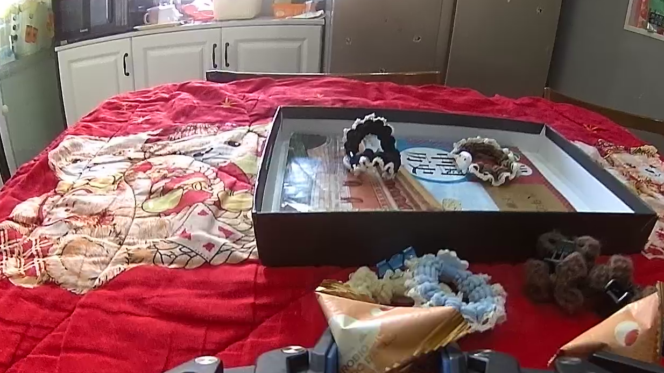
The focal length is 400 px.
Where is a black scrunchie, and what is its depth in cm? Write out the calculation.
Pixel: (375, 124)
Opposite edges: (344, 148), (395, 144)
Size in the image = √((395 − 344)² + (148 − 144)²) = 51 px
Physical size ≈ 4.8 cm
Depth = focal length × physical size / size in the image = 400 × 4.8 / 51 = 37.6 cm
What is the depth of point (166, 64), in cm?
150.4
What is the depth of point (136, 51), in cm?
142.7
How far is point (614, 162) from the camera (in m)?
0.493
